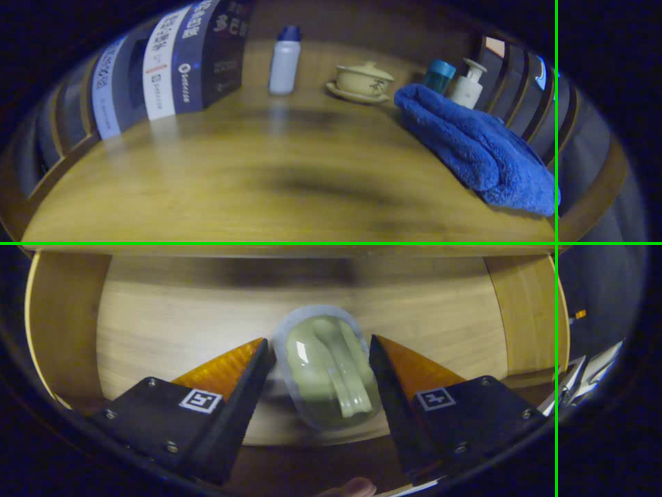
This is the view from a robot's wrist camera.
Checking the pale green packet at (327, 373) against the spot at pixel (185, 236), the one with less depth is the spot at pixel (185, 236).
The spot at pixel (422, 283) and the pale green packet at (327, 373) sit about 15.8 cm from each other.
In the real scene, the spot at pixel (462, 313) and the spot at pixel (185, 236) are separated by 26.4 cm, point to point.
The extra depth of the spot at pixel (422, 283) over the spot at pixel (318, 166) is 9.9 cm.
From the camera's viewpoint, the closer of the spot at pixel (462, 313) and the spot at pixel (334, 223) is the spot at pixel (334, 223).
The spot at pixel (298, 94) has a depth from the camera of 22.2 cm.
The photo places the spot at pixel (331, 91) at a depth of 23.5 cm.
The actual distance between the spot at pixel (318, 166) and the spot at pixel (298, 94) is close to 20.0 cm.
